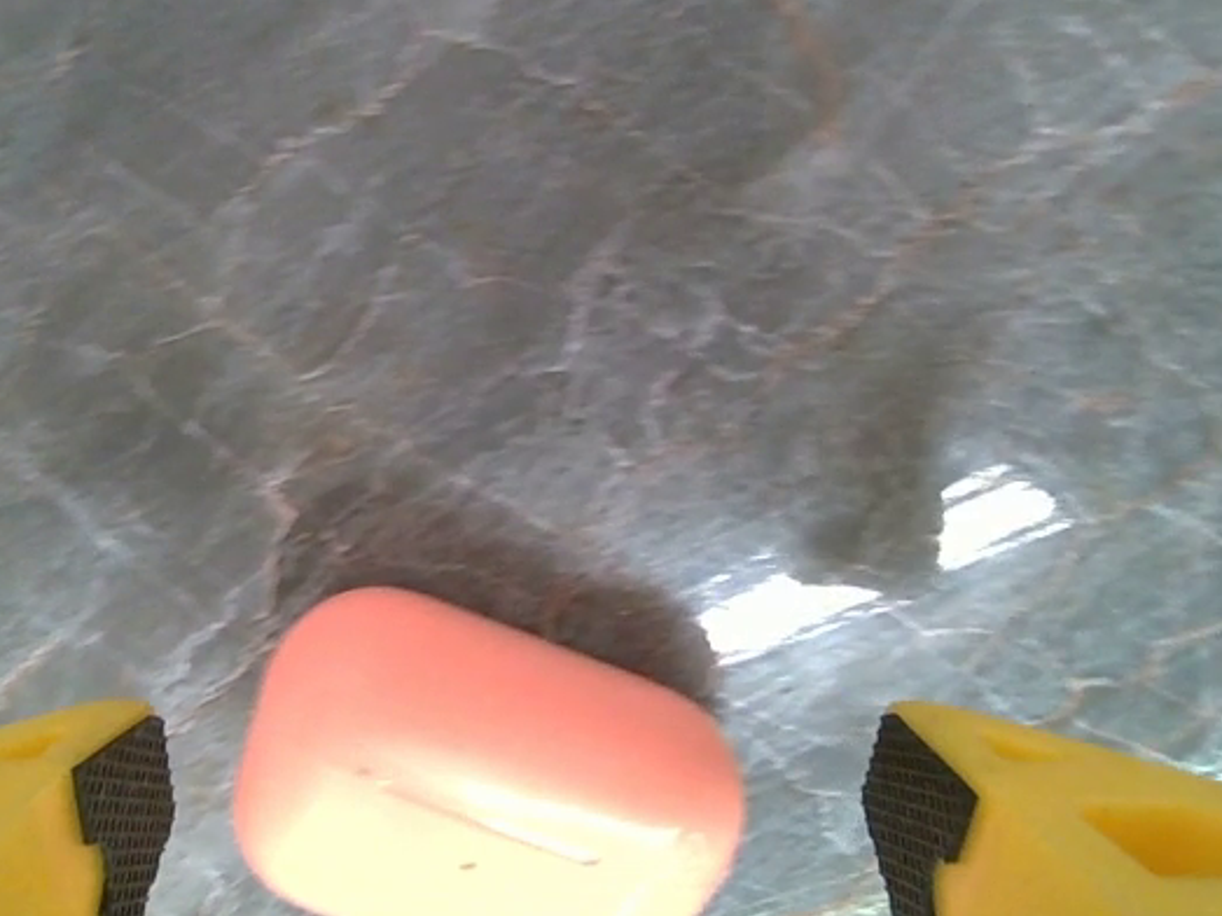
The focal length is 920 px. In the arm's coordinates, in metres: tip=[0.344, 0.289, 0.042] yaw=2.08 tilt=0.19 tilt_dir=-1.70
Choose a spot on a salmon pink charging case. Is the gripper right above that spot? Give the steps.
Salmon pink charging case: pixel (466, 790)
Where the gripper would land: (531, 679)
Gap right in the picture ≈ -0.006 m
Gap up in the picture ≈ -0.009 m
Picture right, in the arm's axes = (cos(yaw), sin(yaw)) = (cos(2.08), sin(2.08)) = (-0.487, 0.873)
Picture up, in the arm's axes = (-sin(yaw), cos(yaw)) = (-0.873, -0.487)
Move = gap right × picture right + gap up × picture up = -0.006 × (-0.487, 0.873) + (-0.009) × (-0.873, -0.487) = (0.011, -0.001) m
New position = tip + move = (0.344, 0.289) + (0.011, -0.001) = (0.355, 0.288) m
Distance to move = √(0.011² + (-0.001)²) = 0.011 m
Lined up (within 0.02 m)? 0.011 < 0.02, so yes
